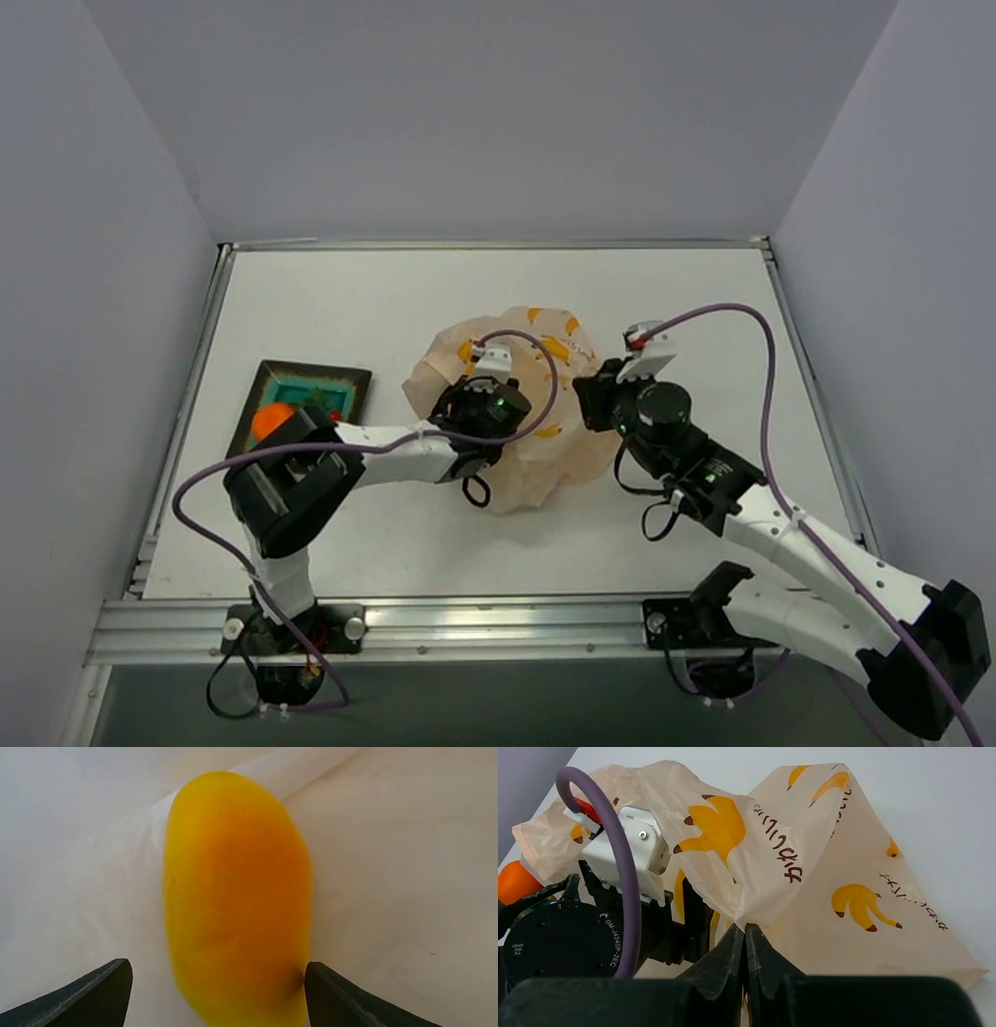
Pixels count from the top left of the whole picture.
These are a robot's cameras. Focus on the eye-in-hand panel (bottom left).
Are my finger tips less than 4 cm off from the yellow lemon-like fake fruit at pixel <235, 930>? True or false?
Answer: True
